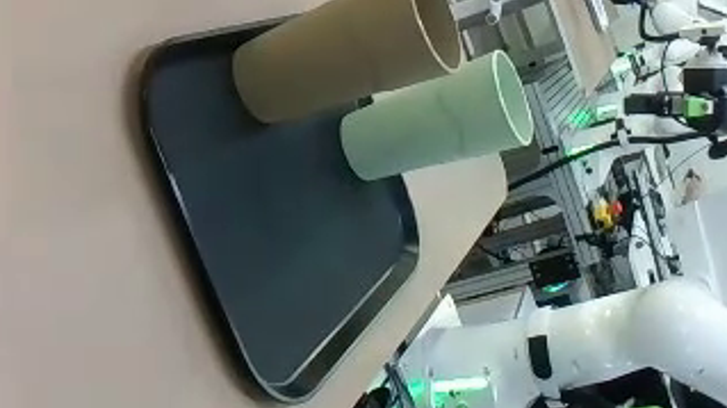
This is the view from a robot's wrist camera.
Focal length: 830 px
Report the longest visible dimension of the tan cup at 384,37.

16.9 cm.

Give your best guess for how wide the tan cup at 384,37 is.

7.1 cm.

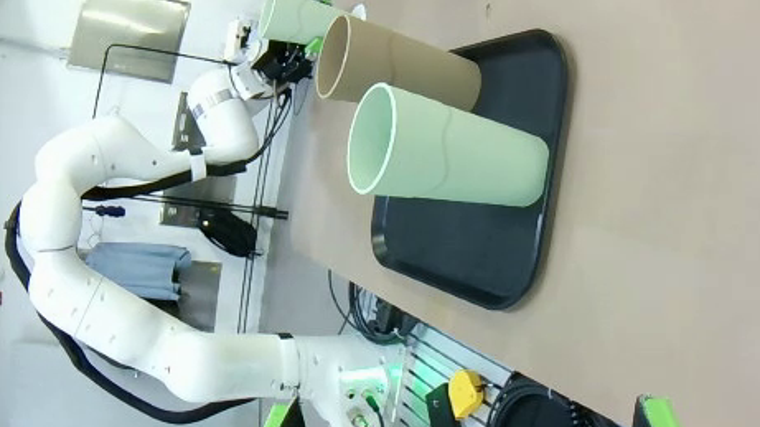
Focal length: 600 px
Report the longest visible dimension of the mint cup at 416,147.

16.9 cm.

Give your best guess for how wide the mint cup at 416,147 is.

7.1 cm.

